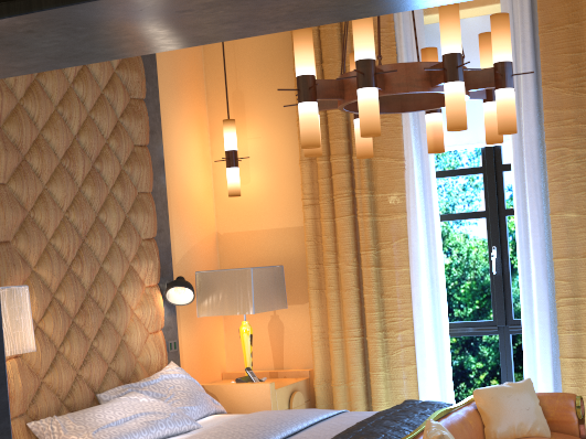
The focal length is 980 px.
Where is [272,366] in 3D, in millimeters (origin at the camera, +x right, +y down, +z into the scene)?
(-150, 1053, 6966)

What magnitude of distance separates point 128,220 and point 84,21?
3.50 metres

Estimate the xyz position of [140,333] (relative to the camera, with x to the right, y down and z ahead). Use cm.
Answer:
(-92, 70, 601)

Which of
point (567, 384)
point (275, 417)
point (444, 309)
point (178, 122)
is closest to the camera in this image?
point (275, 417)

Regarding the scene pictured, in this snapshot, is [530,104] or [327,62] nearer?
[530,104]

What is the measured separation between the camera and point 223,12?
2.62 m

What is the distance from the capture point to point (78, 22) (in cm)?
264

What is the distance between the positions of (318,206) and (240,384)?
1.31m

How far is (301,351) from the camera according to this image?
687cm

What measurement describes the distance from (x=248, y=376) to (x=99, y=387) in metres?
1.13

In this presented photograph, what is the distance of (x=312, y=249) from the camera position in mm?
6632

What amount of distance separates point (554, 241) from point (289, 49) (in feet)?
7.55

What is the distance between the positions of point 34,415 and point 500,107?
2.83m

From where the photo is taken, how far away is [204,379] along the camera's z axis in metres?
6.83

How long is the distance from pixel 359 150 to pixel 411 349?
1886 mm

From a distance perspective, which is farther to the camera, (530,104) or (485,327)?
(485,327)

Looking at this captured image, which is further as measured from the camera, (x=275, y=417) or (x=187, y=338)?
(x=187, y=338)

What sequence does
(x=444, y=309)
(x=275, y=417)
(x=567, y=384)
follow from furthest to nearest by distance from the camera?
(x=444, y=309), (x=567, y=384), (x=275, y=417)

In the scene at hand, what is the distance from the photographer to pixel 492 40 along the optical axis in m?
4.37

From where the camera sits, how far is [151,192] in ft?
20.8

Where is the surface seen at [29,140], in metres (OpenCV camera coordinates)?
(-1.37, -0.41, 5.28)

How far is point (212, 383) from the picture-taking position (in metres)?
6.87

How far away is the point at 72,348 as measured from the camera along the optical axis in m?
5.43
